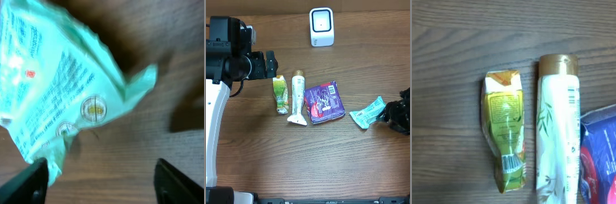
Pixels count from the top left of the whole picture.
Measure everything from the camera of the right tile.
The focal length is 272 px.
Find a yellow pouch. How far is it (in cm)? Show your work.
Position in the image: (504, 126)
Endpoints: (501, 71), (504, 192)
Size in pixels = sqrt((504 - 501)^2 + (192 - 71)^2) = 121 px
Real size: about 12.9 cm
Distance from the camera = focal length * real size / size in pixels = 272 * 12.9 / 121 = 29.0 cm
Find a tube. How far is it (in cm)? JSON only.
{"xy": [556, 147], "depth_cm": 30.7}
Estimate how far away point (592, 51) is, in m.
0.370
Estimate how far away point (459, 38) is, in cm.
34.2
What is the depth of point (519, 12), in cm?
35.6
